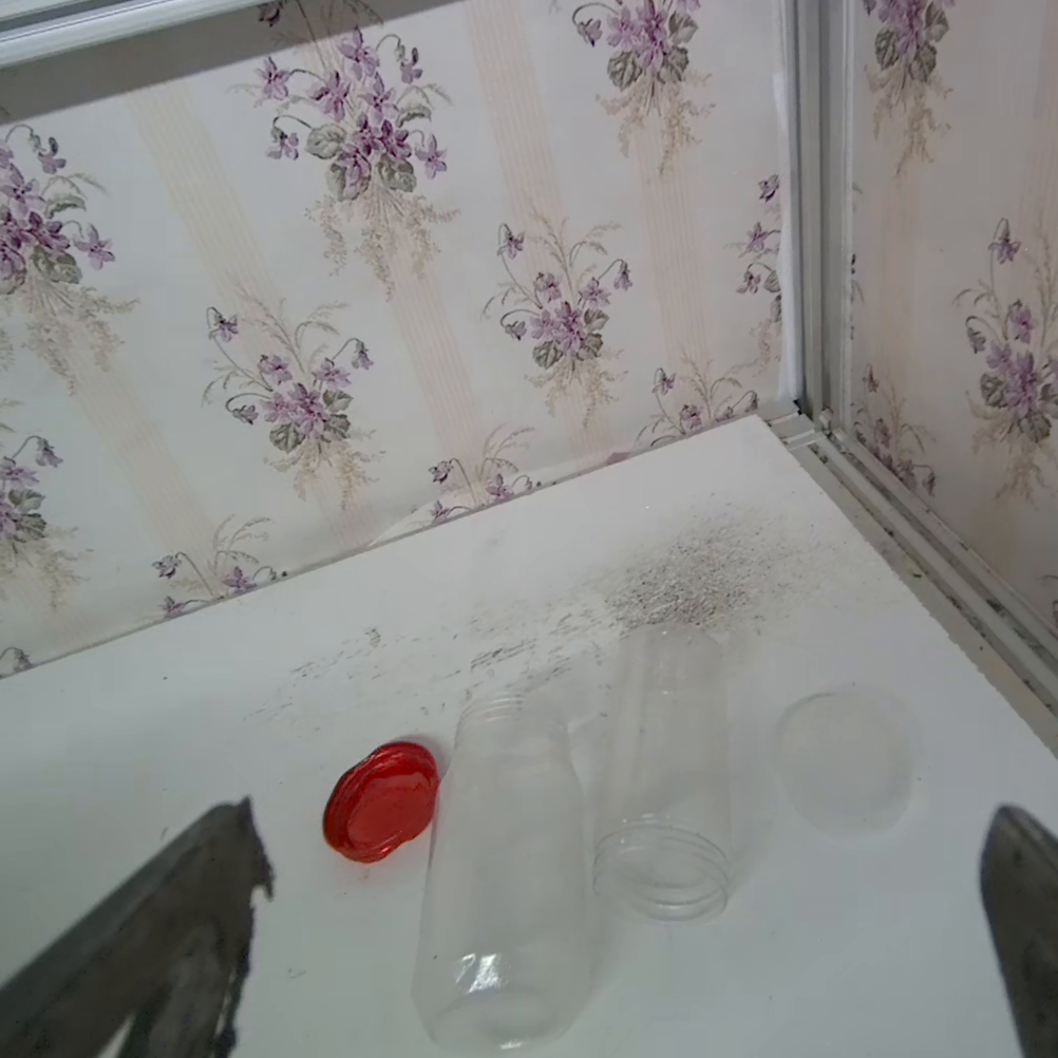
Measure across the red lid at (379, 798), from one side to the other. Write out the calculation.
Physical span: about 5.5 cm
Opposite edges: (355, 766), (410, 839)
Apparent span = sqrt((410 - 355)^2 + (839 - 766)^2) = 91 px
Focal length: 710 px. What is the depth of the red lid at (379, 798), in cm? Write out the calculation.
Distance from the camera = focal length * physical span / apparent span = 710 * 5.5 / 91 = 42.9 cm
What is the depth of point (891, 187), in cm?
51.8
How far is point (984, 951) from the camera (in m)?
0.308
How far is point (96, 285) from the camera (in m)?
0.487
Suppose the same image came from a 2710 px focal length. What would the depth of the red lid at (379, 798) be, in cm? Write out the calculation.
Distance from the camera = focal length * physical span / apparent span = 2710 * 5.5 / 91 = 163.8 cm
